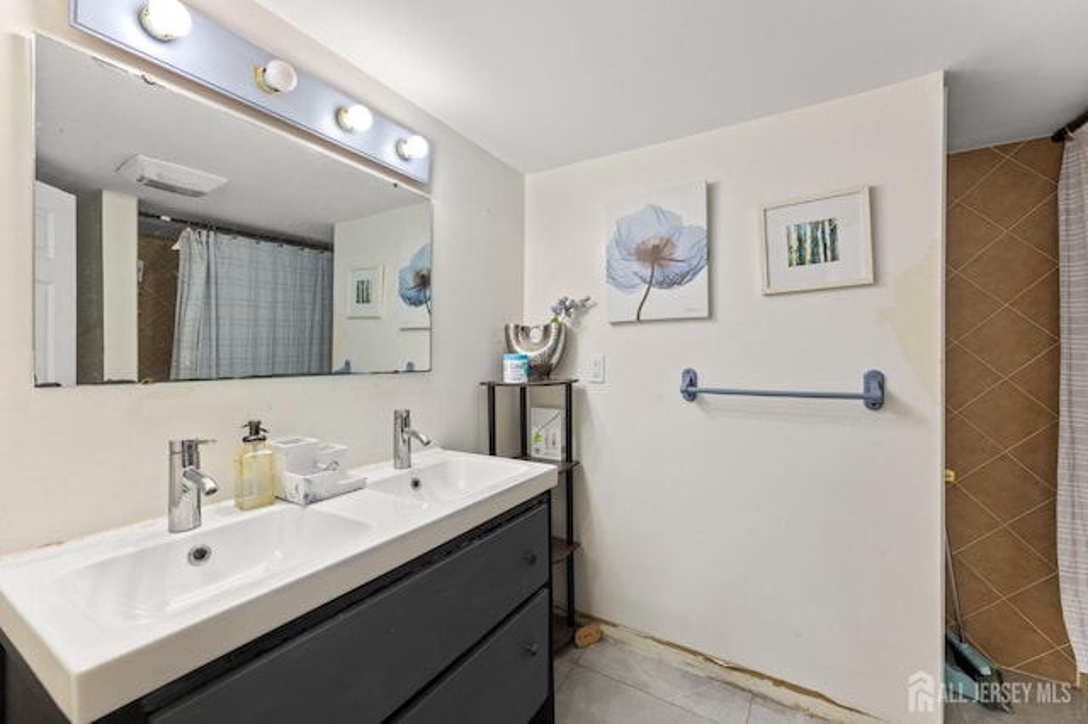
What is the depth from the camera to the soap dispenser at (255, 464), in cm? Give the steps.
Edge pixels: (255, 419), (255, 509)
Real span parallel to the image plane ≈ 22.0 cm
Apparent span = 509 - 419 = 90 px
Focal length ≈ 460 px
Distance from the camera = focal length * real span / apparent span = 460 * 22.0 / 90 = 112.4 cm
